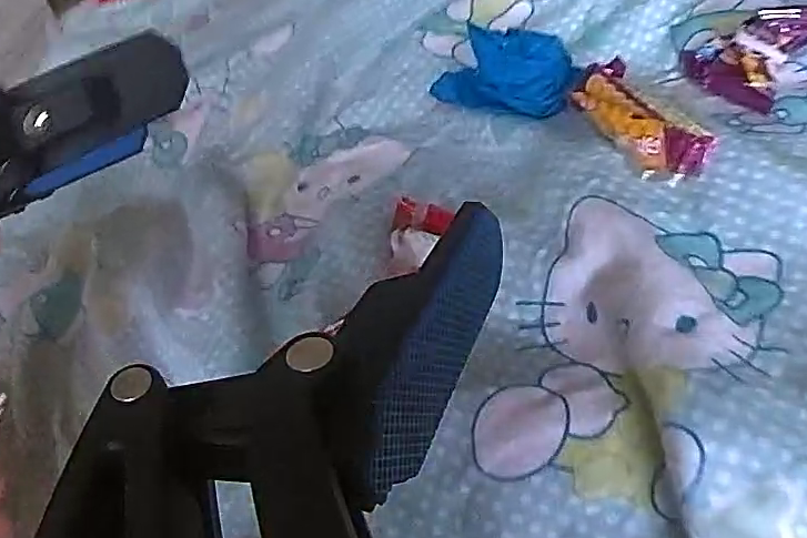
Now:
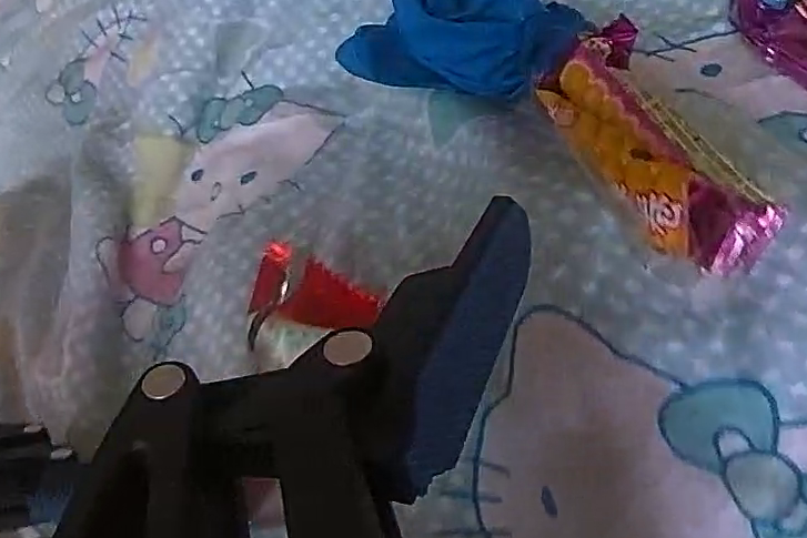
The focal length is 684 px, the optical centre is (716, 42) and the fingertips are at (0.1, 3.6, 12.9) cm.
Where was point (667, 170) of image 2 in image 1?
[651, 122]
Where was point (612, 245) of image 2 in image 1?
[621, 169]
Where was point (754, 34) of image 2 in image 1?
[695, 76]
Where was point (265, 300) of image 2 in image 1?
[402, 222]
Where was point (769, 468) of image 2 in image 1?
[718, 275]
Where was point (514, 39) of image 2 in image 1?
[553, 71]
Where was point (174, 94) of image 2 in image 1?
[287, 127]
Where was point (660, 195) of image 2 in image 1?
[647, 137]
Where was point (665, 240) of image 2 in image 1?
[651, 161]
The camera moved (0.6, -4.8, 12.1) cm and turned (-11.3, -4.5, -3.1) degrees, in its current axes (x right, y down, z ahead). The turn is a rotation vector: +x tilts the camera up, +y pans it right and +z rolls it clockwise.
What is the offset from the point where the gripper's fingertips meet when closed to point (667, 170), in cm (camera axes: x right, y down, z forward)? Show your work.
Same point in image 1: (651, 122)
Lens distortion: small
With the camera's turn undone = (651, 122) rotated by (11.3, 4.5, 3.1) degrees = (705, -16)
Disparity in y = -16 - 170 = -186 px
Pixels from centre = -16 - 42 = -58 px
Depth = (focal length · move down - pixels from centre · move ahead) / disparity = (684 · (-4.8) - (-58) · 12.1) / (-186) = (-3283.2 - (-701.8)) / (-186) = -2581.4 / (-186) = 13.9 cm
Right of the camera = (x - centre x) · depth / focal length = (667 - 716) · 13.9 / 684 = -1.0 cm
Down from the camera = (y - centre y) · depth / focal length = (170 - 42) · 13.9 / 684 = 2.6 cm
From the fingertips = (right, down, depth) - fingertips = (-1.0, 2.6, 13.9) - (0.1, 3.6, 12.9) = (-1.1, -1.0, 1.0) cm
Between the fingers? maybe
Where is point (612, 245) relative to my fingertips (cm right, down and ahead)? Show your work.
Same point in image 1: (621, 169)
Lens distortion: small
With the camera's turn undone = (621, 169) rotated by (11.3, 4.5, 3.1) degrees = (674, 28)
Disparity in y = 28 - 245 = -217 px
Pixels from centre = 28 - 42 = -14 px
Depth = (focal length · move down - pixels from centre · move ahead) / disparity = (684 · (-4.8) - (-14) · 12.1) / (-217) = (-3283.2 - (-169.4)) / (-217) = -3113.8 / (-217) = 14.3 cm
Right of the camera ≈ -2.3 cm
Down from the camera ≈ 4.4 cm
From the fingertips = (right, down, depth) - fingertips = (-2.3, 4.4, 14.3) - (0.1, 3.6, 12.9) = (-2.4, 0.8, 1.4) cm
Between the fingers? maybe
